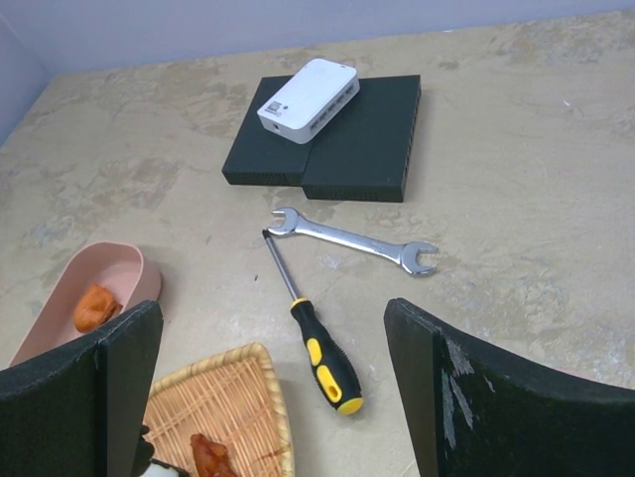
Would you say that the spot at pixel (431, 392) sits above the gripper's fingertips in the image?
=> No.
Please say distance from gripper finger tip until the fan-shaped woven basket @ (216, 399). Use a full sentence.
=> Distance from the claw tips to the fan-shaped woven basket @ (216, 399) is estimated at 22.9 cm.
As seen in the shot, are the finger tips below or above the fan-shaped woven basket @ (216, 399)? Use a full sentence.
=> The finger tips appear above the fan-shaped woven basket @ (216, 399) in the shot.
